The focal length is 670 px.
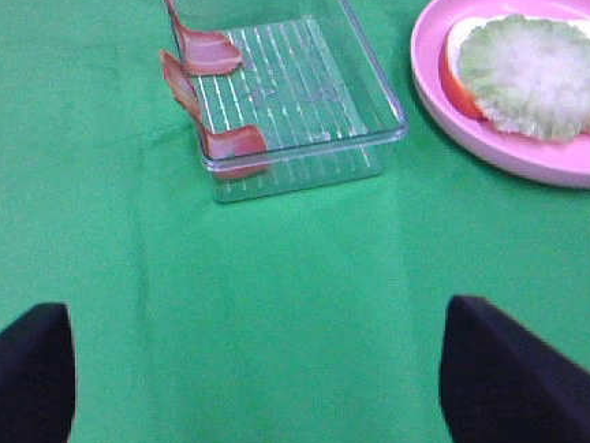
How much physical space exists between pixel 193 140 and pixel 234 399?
189 mm

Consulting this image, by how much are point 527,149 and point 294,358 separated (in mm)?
224

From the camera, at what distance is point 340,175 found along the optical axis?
45.4 centimetres

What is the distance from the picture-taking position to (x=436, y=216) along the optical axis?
45.0 cm

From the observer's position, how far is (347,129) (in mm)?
489

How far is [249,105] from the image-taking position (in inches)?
19.55

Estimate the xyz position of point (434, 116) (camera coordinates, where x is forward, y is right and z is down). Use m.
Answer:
(0.481, 0.099, -0.074)

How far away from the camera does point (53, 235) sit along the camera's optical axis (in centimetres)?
42.3

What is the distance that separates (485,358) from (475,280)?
33.1 centimetres

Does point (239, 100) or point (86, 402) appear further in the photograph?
point (239, 100)

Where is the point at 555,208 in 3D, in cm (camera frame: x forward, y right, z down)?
(46.0, 17.1, -0.9)

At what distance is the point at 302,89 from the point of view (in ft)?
1.670

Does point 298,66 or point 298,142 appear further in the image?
point 298,66

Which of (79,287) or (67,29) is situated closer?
(79,287)

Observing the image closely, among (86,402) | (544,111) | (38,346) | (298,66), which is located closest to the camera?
(38,346)

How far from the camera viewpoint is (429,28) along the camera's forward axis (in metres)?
0.524

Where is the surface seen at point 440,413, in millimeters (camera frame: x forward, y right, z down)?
(378, 77, 102)

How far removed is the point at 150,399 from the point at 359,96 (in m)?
0.258

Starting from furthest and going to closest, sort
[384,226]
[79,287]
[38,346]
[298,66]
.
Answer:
[298,66], [384,226], [79,287], [38,346]

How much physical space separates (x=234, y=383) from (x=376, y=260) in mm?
117

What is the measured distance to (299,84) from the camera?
1.682 ft

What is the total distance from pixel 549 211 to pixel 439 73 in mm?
131

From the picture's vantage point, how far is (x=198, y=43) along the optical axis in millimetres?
525
